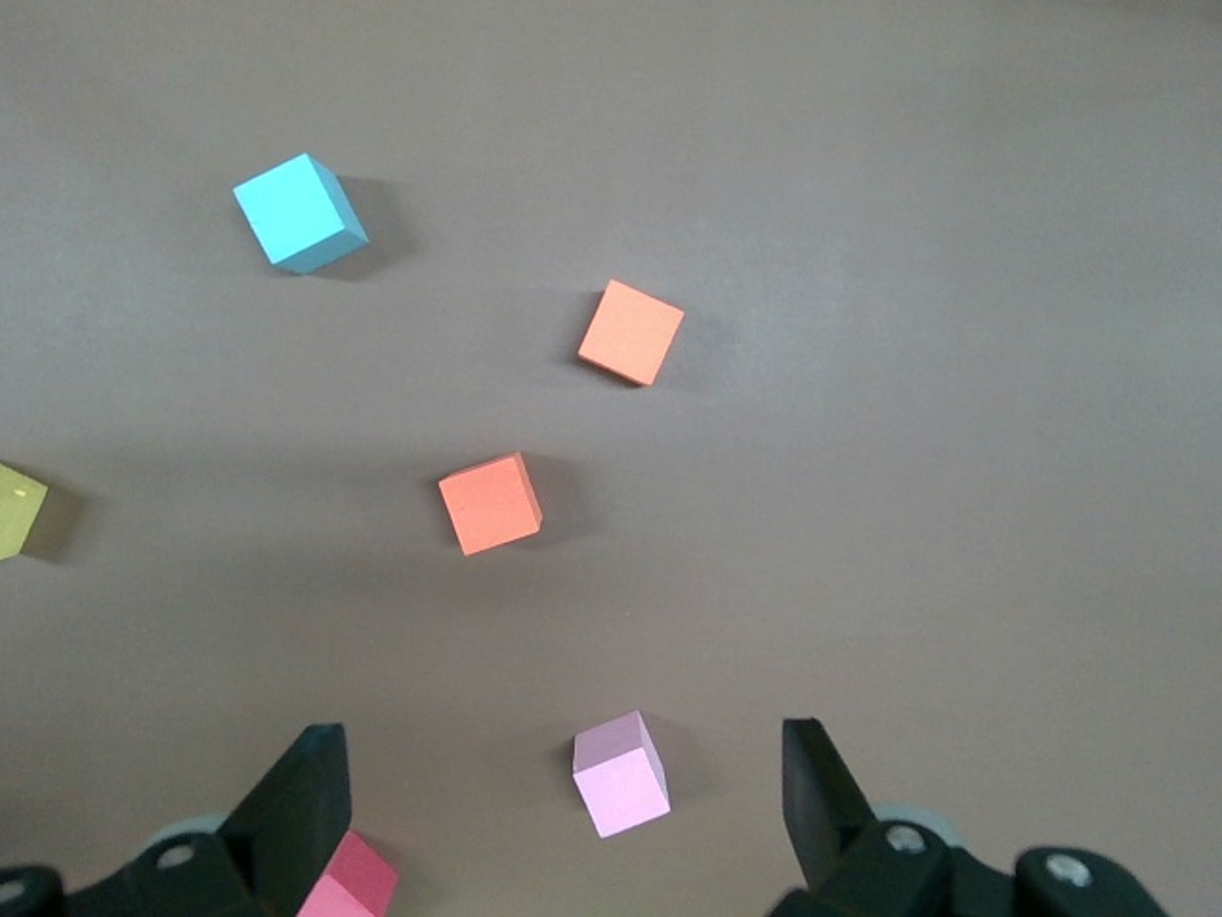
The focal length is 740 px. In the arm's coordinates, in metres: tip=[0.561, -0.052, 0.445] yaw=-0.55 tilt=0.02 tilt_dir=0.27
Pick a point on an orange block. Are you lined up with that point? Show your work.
Orange block: at (634, 325)
Going straight down, the gripper lands at: (589, 478)
Offset right in the picture: about 0.035 m
Offset up in the picture: about 0.120 m
Picture right, in the arm's axes = (cos(yaw), sin(yaw)) = (cos(-0.55), sin(-0.55)) = (0.853, -0.523)
Picture up, in the arm's axes = (-sin(yaw), cos(yaw)) = (0.523, 0.853)
Move = offset right * picture right + offset up * picture up = 0.035 * (0.853, -0.523) + 0.120 * (0.523, 0.853) = (0.093, 0.084) m
Goal = tip + move = (0.561, -0.052) + (0.093, 0.084) = (0.654, 0.032) m
Length of the move = sqrt(0.093^2 + 0.084^2) = 0.125 m
Lined up (within 0.02 m)? 0.125 >= 0.02, so no
